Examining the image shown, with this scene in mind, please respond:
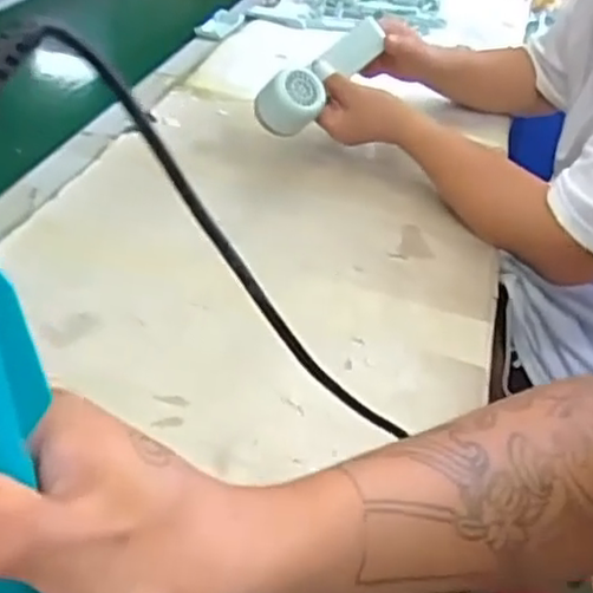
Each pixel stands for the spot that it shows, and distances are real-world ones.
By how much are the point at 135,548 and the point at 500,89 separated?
0.851 metres

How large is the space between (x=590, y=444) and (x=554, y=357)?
0.531 metres

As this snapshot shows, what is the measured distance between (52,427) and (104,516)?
0.111 ft

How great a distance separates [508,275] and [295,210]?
0.324 m

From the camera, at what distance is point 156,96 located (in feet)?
3.044

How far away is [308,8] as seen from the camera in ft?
4.047

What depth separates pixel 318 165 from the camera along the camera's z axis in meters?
0.827

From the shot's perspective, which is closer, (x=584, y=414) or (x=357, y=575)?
(x=357, y=575)

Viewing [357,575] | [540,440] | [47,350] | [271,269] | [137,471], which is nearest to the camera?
[137,471]

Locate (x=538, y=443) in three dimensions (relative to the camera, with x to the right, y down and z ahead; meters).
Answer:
(0.107, 0.064, 0.362)

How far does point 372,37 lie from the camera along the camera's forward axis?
81.9 centimetres

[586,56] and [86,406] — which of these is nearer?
[86,406]

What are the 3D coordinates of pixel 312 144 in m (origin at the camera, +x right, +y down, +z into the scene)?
(0.017, -0.166, 0.848)

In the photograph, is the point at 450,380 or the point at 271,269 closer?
the point at 450,380

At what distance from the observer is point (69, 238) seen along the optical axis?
67.5 cm

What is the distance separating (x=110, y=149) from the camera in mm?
816

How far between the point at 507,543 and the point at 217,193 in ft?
1.672

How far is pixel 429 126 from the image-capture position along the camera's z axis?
31.20 inches

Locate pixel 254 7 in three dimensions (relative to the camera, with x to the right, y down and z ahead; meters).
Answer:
(-0.068, -0.465, 1.228)

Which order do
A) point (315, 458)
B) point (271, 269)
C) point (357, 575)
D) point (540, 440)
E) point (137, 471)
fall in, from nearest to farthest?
1. point (137, 471)
2. point (357, 575)
3. point (540, 440)
4. point (315, 458)
5. point (271, 269)

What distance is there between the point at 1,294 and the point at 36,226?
0.496 m

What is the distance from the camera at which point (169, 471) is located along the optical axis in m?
0.269

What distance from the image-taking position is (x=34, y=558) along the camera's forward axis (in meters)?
0.226
